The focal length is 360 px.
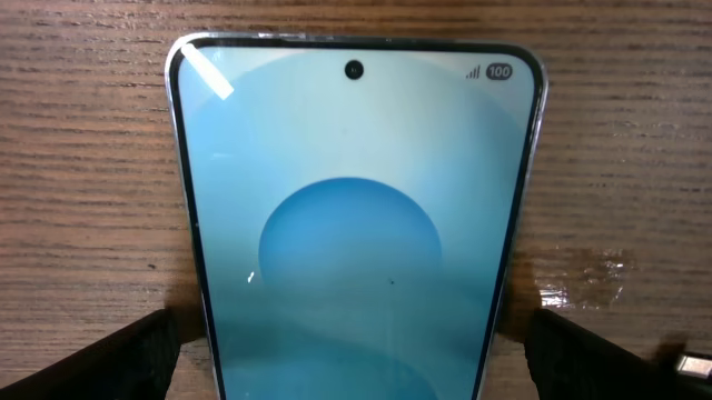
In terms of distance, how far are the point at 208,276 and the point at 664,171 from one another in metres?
0.11

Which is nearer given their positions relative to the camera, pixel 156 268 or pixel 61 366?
pixel 61 366

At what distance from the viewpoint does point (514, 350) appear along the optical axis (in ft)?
0.33

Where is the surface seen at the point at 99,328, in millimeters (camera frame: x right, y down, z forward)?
(-70, 35, 97)

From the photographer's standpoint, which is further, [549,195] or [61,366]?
[549,195]

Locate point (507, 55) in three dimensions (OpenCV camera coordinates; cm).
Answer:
(2.7, -2.6, 6.5)

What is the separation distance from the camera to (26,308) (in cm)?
9.5

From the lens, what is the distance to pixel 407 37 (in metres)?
0.07

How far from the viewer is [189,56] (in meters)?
0.07

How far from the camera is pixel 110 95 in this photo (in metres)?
0.07

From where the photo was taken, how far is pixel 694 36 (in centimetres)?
7.1

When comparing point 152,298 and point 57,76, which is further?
point 152,298

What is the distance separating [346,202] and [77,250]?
6.9cm

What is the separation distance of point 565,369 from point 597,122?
0.06m

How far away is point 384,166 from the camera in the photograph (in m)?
0.07

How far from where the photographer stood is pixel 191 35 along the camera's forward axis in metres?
0.07

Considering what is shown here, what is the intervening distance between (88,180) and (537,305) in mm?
114

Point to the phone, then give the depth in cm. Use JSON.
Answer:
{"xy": [350, 222], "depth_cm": 7.7}
